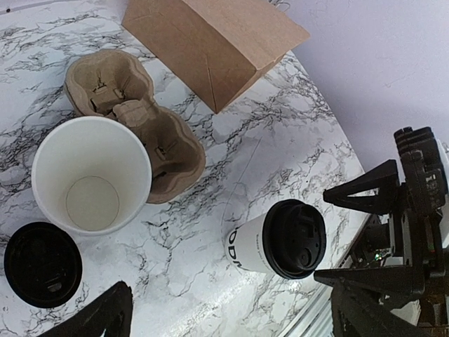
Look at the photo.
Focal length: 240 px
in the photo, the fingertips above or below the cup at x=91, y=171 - below
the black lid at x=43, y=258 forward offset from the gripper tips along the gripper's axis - 2.8 in
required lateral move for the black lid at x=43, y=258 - left
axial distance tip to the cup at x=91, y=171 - 6.0 in
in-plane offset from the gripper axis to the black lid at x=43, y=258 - left by 7.9 in, down by 3.0 in
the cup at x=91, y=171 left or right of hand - left
